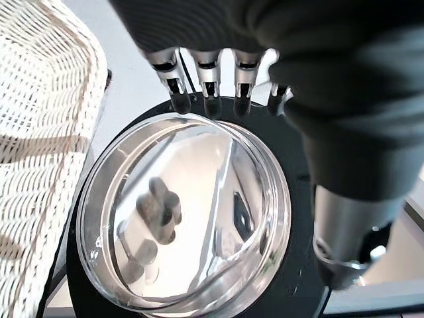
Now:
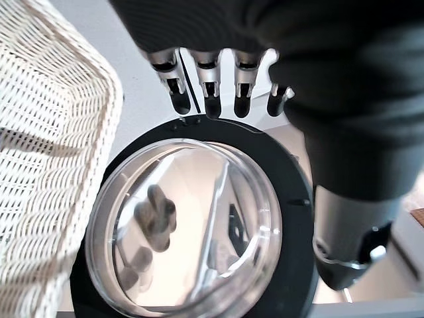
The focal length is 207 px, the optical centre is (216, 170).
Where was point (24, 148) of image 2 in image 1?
out of view
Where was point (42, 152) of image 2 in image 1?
[18, 129]
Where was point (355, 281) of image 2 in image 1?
on the gripper
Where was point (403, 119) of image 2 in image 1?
on the gripper
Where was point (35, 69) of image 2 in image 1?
[7, 38]
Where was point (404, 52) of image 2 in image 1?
on the gripper
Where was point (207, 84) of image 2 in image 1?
on the gripper
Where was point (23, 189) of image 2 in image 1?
out of view
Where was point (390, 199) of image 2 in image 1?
on the gripper
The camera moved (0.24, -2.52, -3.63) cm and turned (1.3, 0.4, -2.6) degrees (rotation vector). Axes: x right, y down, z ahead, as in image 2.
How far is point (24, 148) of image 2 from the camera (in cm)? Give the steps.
Match in image 1: out of view, so can't triangulate
Depth ~ 26.3 cm
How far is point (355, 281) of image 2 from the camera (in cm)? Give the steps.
Match in image 1: it moves with the camera, so can't triangulate
Depth ~ 9.0 cm
